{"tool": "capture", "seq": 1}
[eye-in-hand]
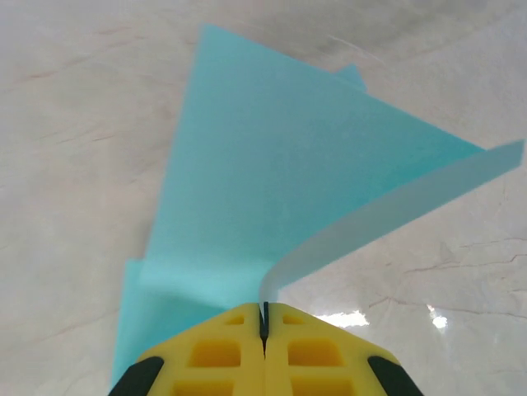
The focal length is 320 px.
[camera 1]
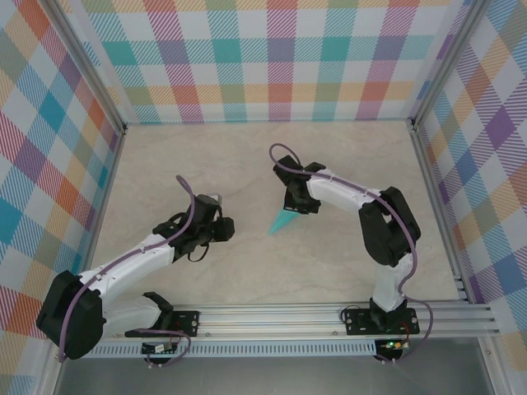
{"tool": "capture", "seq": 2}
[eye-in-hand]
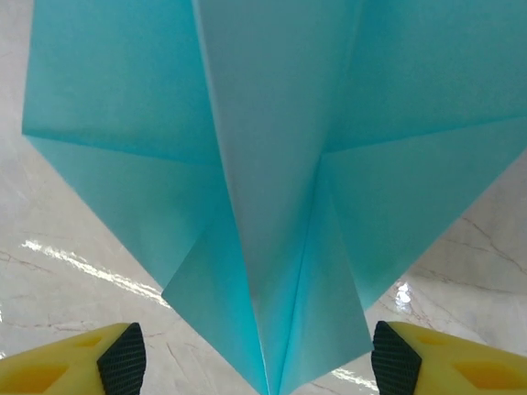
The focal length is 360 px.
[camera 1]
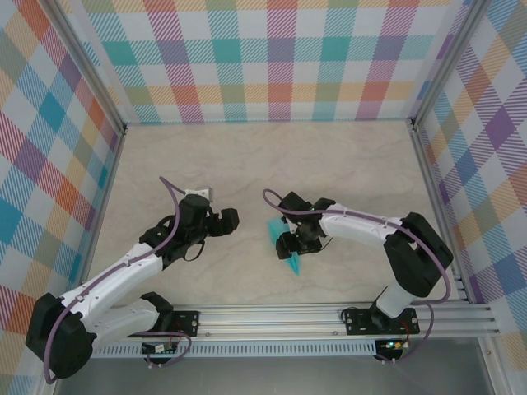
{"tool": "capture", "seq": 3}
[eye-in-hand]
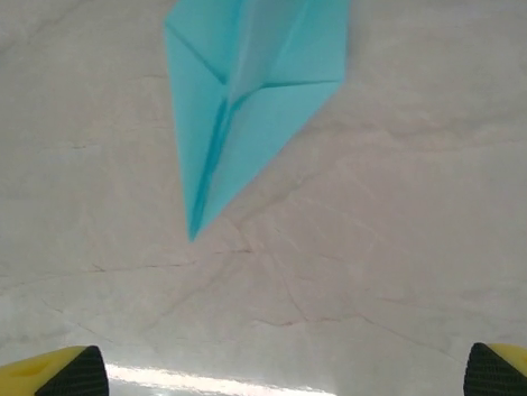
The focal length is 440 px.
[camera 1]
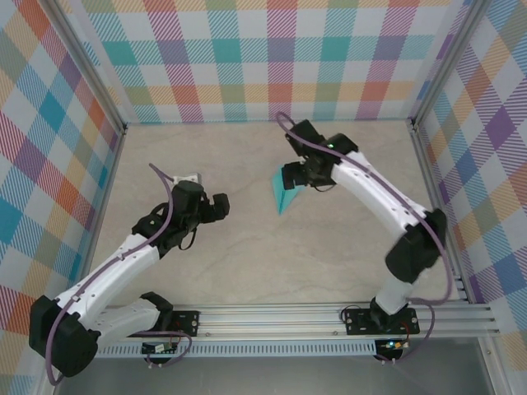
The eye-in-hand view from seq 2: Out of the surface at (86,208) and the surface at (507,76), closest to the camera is the surface at (507,76).
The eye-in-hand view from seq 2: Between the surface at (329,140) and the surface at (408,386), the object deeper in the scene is the surface at (329,140).
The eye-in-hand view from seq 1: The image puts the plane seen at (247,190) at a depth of 15 centimeters.
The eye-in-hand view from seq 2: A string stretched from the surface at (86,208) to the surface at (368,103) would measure 10 centimeters.
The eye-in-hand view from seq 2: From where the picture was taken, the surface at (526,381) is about 6 centimeters away.
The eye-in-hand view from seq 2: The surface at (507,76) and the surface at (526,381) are 6 centimeters apart.
